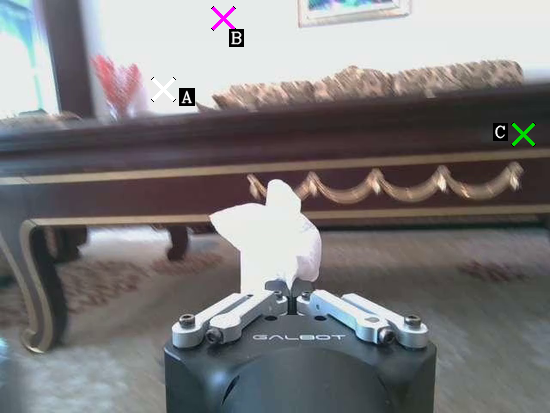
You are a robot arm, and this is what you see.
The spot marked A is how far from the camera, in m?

2.54

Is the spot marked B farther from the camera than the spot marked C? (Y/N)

Y

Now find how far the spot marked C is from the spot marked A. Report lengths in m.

2.45

